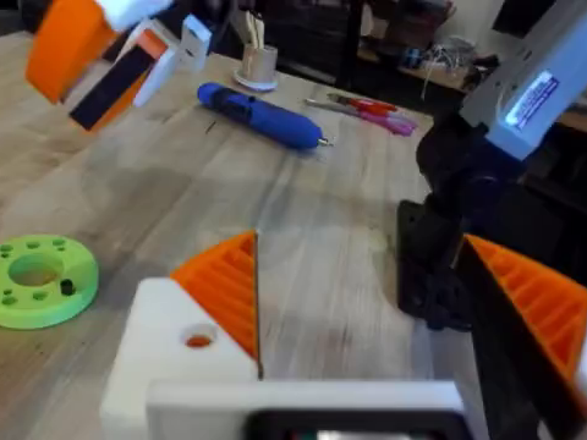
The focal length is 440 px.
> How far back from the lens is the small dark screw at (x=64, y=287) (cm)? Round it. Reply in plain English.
Approximately 31 cm.
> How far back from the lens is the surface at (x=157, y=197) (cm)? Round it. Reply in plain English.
Approximately 47 cm.
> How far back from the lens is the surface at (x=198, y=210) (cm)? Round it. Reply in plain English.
Approximately 47 cm.
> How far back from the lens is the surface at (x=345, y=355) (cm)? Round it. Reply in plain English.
Approximately 36 cm.
